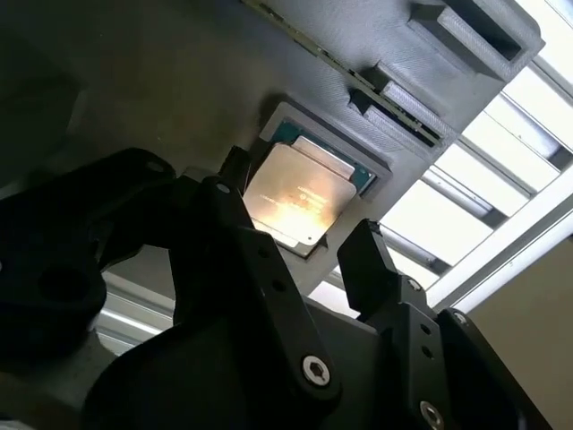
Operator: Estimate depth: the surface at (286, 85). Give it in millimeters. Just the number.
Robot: 142
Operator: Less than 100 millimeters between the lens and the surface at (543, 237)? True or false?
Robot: False
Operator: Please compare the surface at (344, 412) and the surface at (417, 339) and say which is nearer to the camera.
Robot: surface at (344, 412)
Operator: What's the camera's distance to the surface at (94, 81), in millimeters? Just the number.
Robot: 141
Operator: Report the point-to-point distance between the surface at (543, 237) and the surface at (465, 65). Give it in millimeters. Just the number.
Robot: 114
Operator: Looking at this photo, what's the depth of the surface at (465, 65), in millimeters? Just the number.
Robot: 136
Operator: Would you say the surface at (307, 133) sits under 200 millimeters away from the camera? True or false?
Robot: True
